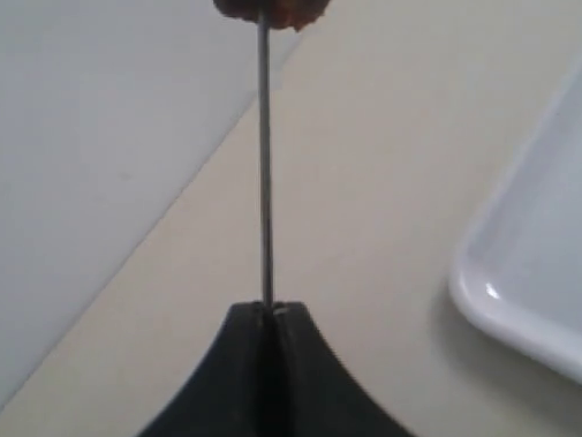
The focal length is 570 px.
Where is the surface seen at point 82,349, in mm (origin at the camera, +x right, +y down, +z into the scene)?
(-137, 86, 371)

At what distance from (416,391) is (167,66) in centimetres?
26.2

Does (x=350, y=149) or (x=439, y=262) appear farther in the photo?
(x=350, y=149)

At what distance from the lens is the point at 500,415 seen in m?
0.223

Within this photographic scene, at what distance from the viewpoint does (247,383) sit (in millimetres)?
85

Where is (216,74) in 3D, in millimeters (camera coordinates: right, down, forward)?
(-55, -107, 413)

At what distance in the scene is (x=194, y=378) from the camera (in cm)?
8.6

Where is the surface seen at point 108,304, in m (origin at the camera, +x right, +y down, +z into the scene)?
(-0.124, 0.059, 0.384)

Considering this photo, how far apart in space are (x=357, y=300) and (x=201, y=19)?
0.229 meters

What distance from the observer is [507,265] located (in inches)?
10.05

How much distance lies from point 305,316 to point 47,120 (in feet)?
0.930

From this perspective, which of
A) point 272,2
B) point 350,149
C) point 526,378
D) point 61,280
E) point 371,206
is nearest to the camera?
point 272,2

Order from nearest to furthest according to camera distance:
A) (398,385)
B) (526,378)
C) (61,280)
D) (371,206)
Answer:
(526,378) → (398,385) → (371,206) → (61,280)

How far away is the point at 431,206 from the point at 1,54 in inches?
9.78

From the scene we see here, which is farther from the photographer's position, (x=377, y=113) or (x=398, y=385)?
(x=377, y=113)

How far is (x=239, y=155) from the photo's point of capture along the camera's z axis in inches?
16.21

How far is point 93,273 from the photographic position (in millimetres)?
395

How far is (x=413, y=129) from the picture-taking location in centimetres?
33.6

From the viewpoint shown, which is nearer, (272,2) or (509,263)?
(272,2)

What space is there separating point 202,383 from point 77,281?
0.333m

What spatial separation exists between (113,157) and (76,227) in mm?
53

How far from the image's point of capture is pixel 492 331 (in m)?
0.237

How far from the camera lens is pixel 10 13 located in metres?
0.304
